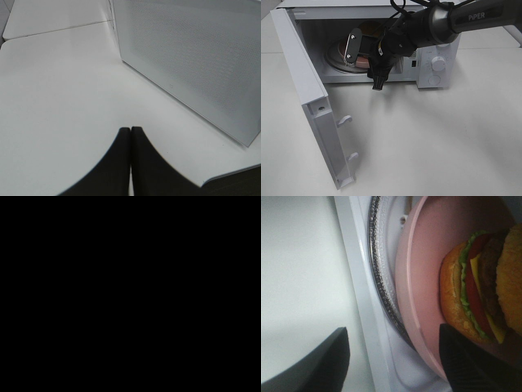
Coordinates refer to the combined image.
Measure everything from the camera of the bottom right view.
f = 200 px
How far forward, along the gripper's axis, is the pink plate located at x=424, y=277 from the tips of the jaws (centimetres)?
~8.8 centimetres
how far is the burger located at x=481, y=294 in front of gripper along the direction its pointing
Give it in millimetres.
~62 millimetres
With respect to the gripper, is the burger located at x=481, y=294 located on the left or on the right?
right
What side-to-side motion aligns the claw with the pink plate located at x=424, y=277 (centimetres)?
right 3.4 centimetres
